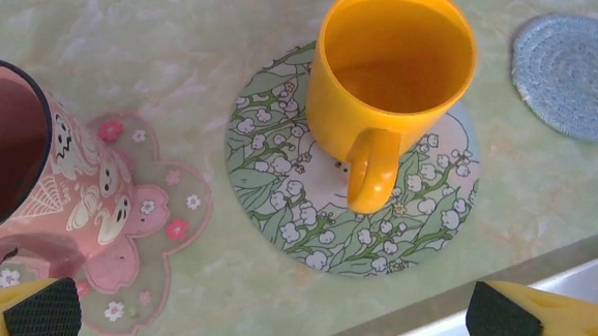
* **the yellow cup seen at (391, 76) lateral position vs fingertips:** 8.4 centimetres to the right
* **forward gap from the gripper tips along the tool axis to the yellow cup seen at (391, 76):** 21.1 centimetres
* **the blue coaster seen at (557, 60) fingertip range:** 32.2 centimetres
